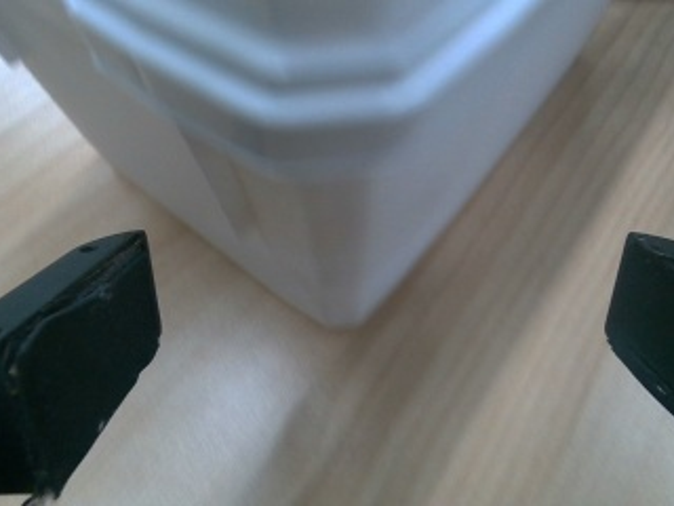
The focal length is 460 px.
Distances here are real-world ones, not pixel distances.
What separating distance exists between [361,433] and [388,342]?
35 mm

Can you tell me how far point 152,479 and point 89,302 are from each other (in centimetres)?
12.0

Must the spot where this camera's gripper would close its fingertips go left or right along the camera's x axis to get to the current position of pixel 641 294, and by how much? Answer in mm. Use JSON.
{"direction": "right", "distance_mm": 34}

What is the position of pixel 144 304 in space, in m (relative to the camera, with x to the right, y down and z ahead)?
(-0.034, 0.009, 0.081)

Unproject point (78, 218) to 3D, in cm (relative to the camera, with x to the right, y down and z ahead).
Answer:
(-11.6, -1.6, 20.7)

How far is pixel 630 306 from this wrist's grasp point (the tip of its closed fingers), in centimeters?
5.2

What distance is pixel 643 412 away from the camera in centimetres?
16.2

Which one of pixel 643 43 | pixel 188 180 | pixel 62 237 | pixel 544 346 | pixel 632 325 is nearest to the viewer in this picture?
pixel 632 325

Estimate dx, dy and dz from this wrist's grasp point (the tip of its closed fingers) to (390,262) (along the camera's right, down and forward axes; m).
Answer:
(0.004, -0.003, 0.043)

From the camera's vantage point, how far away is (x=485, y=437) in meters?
0.161

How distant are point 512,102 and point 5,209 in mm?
223

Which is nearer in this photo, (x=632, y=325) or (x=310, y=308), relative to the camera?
(x=632, y=325)

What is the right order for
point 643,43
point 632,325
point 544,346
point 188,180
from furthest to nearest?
point 643,43 → point 544,346 → point 188,180 → point 632,325

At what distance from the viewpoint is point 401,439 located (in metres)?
0.162

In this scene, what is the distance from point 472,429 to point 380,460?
0.116 ft

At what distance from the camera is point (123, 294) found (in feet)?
0.246

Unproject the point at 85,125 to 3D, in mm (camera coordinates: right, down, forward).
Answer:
(-102, -52, 188)

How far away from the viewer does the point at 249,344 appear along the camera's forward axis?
0.179 metres

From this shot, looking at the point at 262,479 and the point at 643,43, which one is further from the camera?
the point at 643,43

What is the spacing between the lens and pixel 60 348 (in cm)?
6.2

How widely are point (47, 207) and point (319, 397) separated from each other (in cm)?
15.1

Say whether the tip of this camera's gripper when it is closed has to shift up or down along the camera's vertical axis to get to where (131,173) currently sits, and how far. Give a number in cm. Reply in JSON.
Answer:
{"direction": "up", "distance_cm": 4.1}

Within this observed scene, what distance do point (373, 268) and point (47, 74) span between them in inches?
5.36

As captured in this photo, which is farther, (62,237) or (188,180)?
(62,237)

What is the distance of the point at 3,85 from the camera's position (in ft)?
0.804

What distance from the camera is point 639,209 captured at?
0.657 ft

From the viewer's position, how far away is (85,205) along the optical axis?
0.690 ft
